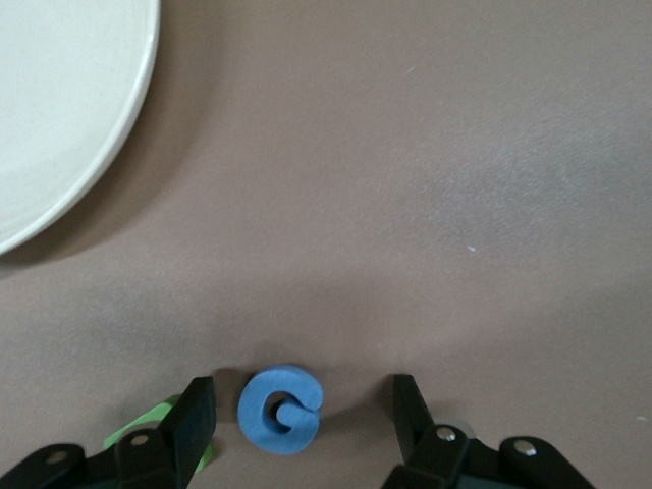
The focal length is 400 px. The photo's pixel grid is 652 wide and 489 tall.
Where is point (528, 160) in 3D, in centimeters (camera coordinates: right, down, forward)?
(7.7, -3.3, 15.0)

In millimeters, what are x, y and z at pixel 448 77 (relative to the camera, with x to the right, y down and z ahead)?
(47, -66, 154)

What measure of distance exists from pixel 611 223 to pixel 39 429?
241 mm

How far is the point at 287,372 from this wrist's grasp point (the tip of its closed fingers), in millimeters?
23

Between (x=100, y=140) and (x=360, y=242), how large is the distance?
0.107 metres

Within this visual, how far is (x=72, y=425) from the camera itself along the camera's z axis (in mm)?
159

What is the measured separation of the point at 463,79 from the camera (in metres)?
0.153

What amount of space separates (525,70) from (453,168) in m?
0.047

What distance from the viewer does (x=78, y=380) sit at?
6.27 inches

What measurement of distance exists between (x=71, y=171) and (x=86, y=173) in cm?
2.9

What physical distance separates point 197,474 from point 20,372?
0.084 m

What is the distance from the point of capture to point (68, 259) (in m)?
0.161

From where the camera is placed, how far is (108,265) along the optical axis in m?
0.160

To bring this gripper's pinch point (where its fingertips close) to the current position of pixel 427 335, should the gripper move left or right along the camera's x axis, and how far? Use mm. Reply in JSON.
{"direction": "right", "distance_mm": 49}

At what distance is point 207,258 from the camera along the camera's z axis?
0.157m

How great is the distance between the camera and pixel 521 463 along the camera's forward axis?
0.095 m

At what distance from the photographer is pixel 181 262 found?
15.8 centimetres

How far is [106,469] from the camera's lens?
4.09 inches

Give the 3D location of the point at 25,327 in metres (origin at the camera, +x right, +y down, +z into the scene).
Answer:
(-0.125, 0.034, 0.162)

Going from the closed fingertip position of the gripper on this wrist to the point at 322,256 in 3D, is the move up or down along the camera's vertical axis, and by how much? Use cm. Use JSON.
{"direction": "up", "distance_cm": 5.6}

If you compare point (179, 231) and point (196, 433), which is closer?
point (196, 433)

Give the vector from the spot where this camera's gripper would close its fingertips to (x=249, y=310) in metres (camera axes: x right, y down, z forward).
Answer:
(-0.020, -0.035, -0.008)

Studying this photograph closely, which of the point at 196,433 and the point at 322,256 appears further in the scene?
the point at 322,256

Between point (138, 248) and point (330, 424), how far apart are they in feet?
0.341

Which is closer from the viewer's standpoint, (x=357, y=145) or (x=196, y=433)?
(x=196, y=433)
